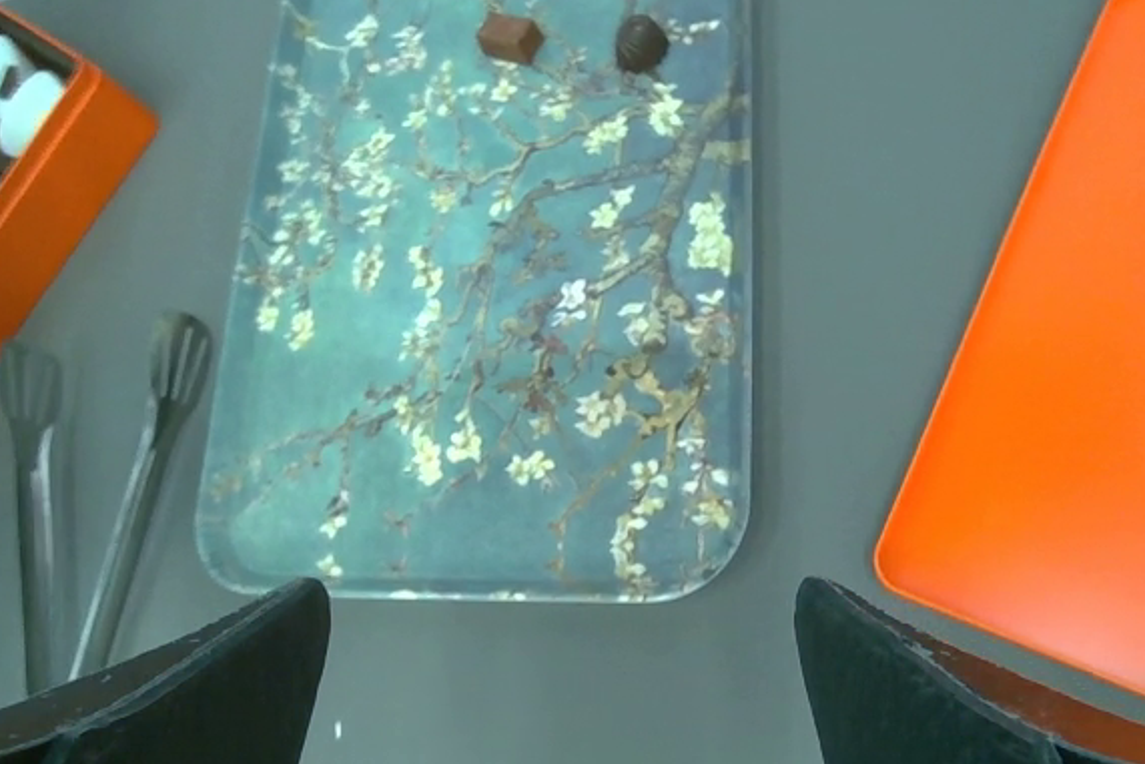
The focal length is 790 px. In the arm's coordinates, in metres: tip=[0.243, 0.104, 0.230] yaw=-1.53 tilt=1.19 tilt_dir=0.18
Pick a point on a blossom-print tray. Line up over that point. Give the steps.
Blossom-print tray: pixel (484, 390)
Spot straight below the gripper: (729, 669)
Gap right in the image ~ -0.119 m
Gap up in the image ~ 0.146 m
Image right, in the arm's axes = (cos(yaw), sin(yaw)) = (cos(-1.53), sin(-1.53)) = (0.041, -0.999)
Image up, in the arm's axes = (-sin(yaw), cos(yaw)) = (0.999, 0.041)
Move = gap right * image right + gap up * image up = -0.119 * (0.041, -0.999) + 0.146 * (0.999, 0.041) = (0.141, 0.125) m
Target = tip + move = (0.243, 0.104) + (0.141, 0.125) = (0.384, 0.229) m
Distance to move = sqrt(0.141**2 + 0.125**2) = 0.188 m
Already lined up (within 0.02 m)? 0.188 >= 0.02, so no
